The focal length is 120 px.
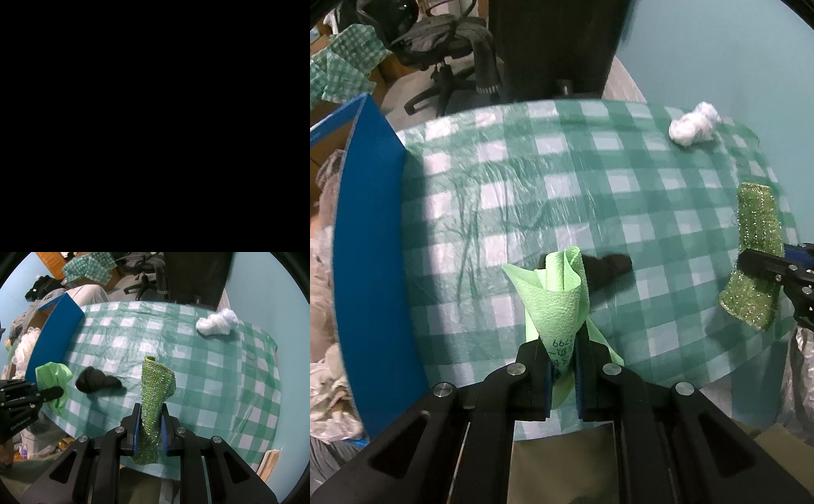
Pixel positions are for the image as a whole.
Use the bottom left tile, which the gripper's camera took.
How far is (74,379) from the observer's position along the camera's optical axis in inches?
9.95

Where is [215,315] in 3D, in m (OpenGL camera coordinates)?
(0.132, 0.124, -0.190)

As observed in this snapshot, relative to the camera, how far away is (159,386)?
0.343 ft

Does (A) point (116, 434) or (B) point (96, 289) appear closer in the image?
(A) point (116, 434)

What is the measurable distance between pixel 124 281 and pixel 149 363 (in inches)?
79.36

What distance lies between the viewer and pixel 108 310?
29.3cm

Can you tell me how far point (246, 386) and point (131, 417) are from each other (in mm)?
233

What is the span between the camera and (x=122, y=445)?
0.214 feet

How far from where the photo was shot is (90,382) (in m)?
0.20

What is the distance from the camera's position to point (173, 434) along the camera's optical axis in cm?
7.2

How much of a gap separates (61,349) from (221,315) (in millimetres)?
407

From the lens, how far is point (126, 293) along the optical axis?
126.8 cm

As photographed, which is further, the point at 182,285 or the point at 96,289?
the point at 96,289

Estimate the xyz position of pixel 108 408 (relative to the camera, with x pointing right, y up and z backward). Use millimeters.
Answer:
(-82, -61, -221)

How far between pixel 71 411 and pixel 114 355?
0.560ft

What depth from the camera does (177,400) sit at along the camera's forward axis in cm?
20.5

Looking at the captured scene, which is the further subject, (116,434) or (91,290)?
(91,290)
